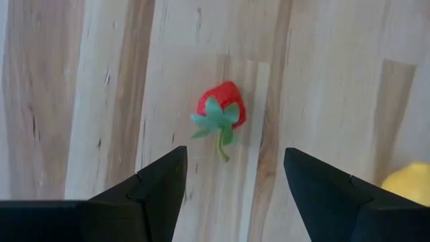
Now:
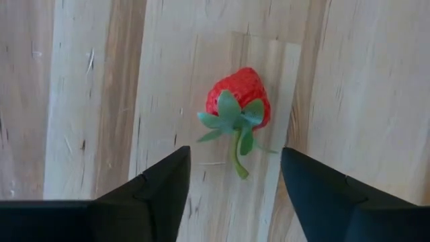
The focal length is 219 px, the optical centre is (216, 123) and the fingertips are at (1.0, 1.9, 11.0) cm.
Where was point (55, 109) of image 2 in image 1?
[78, 115]
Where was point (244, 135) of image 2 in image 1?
[226, 131]
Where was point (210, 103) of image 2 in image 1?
[200, 107]
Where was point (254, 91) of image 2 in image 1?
[232, 98]
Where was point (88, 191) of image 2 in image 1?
[102, 182]
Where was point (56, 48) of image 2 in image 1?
[81, 66]
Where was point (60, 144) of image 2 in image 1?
[81, 144]
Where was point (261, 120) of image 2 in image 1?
[237, 119]
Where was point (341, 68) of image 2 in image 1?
[302, 80]
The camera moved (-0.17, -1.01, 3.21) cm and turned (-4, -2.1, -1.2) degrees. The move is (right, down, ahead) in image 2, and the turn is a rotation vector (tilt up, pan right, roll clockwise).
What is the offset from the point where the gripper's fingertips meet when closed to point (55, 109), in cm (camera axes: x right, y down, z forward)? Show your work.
Match in image 1: (78, 115)
Lens distortion: small
Corrected for the turn = (78, 115) rotated by (4, 2.1, 1.2) degrees = (89, 97)
Shift in x = 89 - 55 = 34 px
Pixels from centre = 89 - 216 = -127 px
Depth = (focal length * move right - pixels from centre * move ahead) / shift = (219 * (-0.17) - (-127) * 3.21) / 34 = (-37.23 - (-407.67)) / 34 = 370.44 / 34 = 10.9 cm
Right of the camera = (x - centre x) * depth / focal length = (55 - 216) * 10.9 / 219 = -8.0 cm
Down from the camera = (y - centre y) * depth / focal length = (109 - 123) * 10.9 / 219 = -0.7 cm
From the fingertips = (right, down, depth) - fingertips = (-8.0, -0.7, 10.9) - (1.0, 1.9, 11.0) = (-9.0, -2.6, -0.1) cm
Between the fingers? no
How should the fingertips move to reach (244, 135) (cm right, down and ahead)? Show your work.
Match in image 1: (226, 131)
Lens distortion: small
Corrected for the turn = (226, 131) rotated by (4, 2.1, 1.2) degrees = (234, 116)
Shift in y = 116 - 135 = -19 px
Pixels from centre = 116 - 123 = -7 px
Depth = (focal length * move down - pixels from centre * move ahead) / shift = (219 * (-1.01) - (-7) * 3.21) / (-19) = (-221.19 - (-22.47)) / (-19) = -198.72 / (-19) = 10.5 cm
Right of the camera = (x - centre x) * depth / focal length = (244 - 216) * 10.5 / 219 = 1.3 cm
Down from the camera = (y - centre y) * depth / focal length = (135 - 123) * 10.5 / 219 = 0.6 cm
From the fingertips = (right, down, depth) - fingertips = (1.3, 0.6, 10.5) - (1.0, 1.9, 11.0) = (0.3, -1.3, -0.5) cm
Between the fingers? maybe
